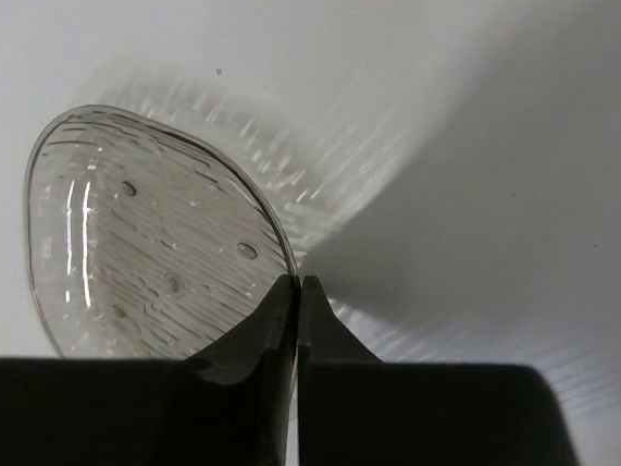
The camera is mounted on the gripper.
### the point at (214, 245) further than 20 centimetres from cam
no

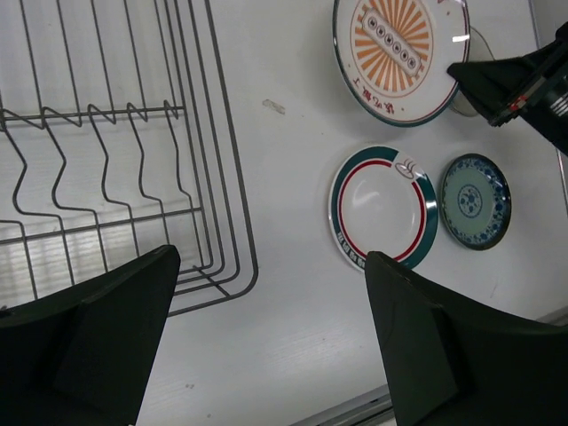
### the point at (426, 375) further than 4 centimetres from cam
yes

